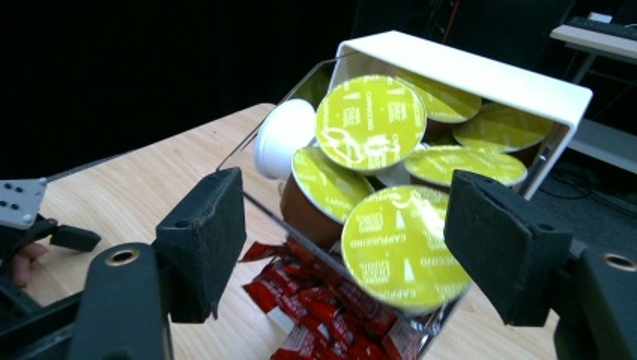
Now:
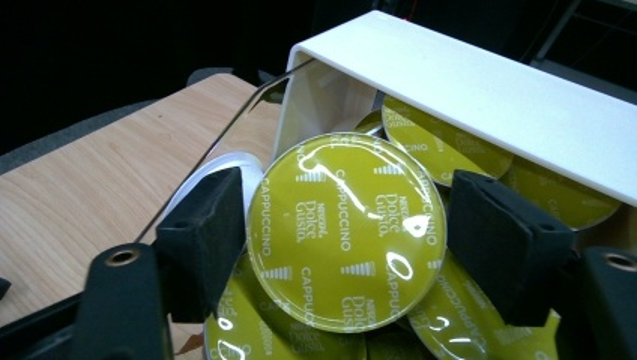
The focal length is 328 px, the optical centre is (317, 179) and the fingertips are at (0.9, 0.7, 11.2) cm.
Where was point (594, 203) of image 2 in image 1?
[531, 134]
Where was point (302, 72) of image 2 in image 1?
[346, 60]
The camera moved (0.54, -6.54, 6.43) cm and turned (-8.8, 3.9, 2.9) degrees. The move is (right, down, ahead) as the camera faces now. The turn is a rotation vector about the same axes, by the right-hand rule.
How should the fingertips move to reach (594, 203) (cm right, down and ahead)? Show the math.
In image 1: (531, 134)
Lens distortion: small
Corrected for the turn = (531, 134) rotated by (8.8, -3.9, -2.9) degrees = (504, 74)
Parallax in y = 74 - 203 = -129 px
Pixels from centre = 74 - 179 = -105 px
Depth = (focal length × move down - pixels from centre × move ahead) / parallax = (328 × (-6.54) - (-105) × 6.43) / (-129) = (-2145.12 - (-675.15)) / (-129) = -1469.97 / (-129) = 11.4 cm
Right of the camera = (x - centre x) × depth / focal length = (594 - 317) × 11.4 / 328 = 9.6 cm
Down from the camera = (y - centre y) × depth / focal length = (203 - 179) × 11.4 / 328 = 0.8 cm
Offset = (right, down, depth) - fingertips = (9.6, 0.8, 11.4) - (0.9, 0.7, 11.2) = (8.7, 0.1, 0.2) cm
Between the fingers? no
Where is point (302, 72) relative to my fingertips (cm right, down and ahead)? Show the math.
In image 1: (346, 60)
Lens distortion: small
Corrected for the turn = (346, 60) rotated by (8.8, -3.9, -2.9) degrees = (317, -1)
Parallax in y = -1 - 72 = -73 px
Pixels from centre = -1 - 179 = -180 px
Depth = (focal length × move down - pixels from centre × move ahead) / parallax = (328 × (-6.54) - (-180) × 6.43) / (-73) = (-2145.12 - (-1157.4)) / (-73) = -987.72 / (-73) = 13.5 cm
Right of the camera = (x - centre x) × depth / focal length = (302 - 317) × 13.5 / 328 = -0.6 cm
Down from the camera = (y - centre y) × depth / focal length = (72 - 179) × 13.5 / 328 = -4.4 cm
Offset = (right, down, depth) - fingertips = (-0.6, -4.4, 13.5) - (0.9, 0.7, 11.2) = (-1.5, -5.1, 2.3) cm
Between the fingers? no
